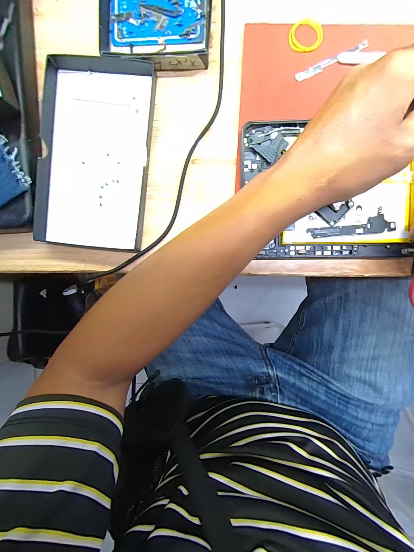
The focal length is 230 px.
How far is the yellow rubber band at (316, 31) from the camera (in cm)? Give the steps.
Endpoints: (288, 36), (323, 36)
Actual span ≈ 3.2 cm
Span in the image = 323 - 288 = 35 px
Depth = focal length * actual span / span in the image = 230 * 3.2 / 35 = 21.0 cm
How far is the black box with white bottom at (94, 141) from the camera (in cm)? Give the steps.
Endpoints: (103, 56), (84, 247)
Actual span ≈ 18.3 cm
Span in the image = sqrt((103 - 84)^2 + (247 - 56)^2) = 192 px
Depth = focal length * actual span / span in the image = 230 * 18.3 / 192 = 21.9 cm
